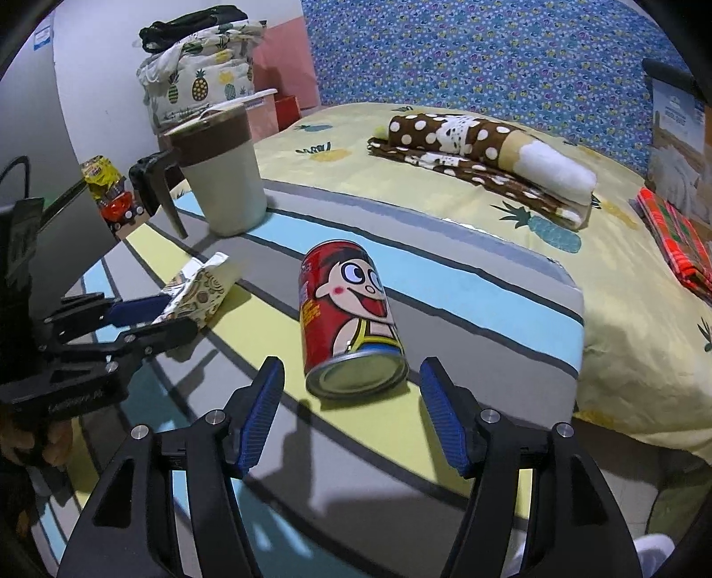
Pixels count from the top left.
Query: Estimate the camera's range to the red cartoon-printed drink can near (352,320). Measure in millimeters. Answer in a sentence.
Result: Looking through the camera, the red cartoon-printed drink can near (352,320) is about 123 millimeters away.
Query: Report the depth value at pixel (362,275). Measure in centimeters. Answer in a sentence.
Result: Looking through the camera, pixel (362,275) is about 14.7 centimeters away.
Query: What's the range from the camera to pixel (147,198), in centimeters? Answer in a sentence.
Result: The distance between the lens and pixel (147,198) is 86.8 centimeters.
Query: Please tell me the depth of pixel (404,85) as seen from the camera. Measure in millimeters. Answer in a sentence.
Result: Pixel (404,85) appears at a camera distance of 944 millimeters.
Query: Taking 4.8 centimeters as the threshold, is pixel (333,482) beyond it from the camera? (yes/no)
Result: Yes.
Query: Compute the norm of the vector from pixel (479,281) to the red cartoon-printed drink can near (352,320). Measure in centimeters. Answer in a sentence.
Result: The 3D distance between pixel (479,281) and the red cartoon-printed drink can near (352,320) comes to 12.5 centimeters.
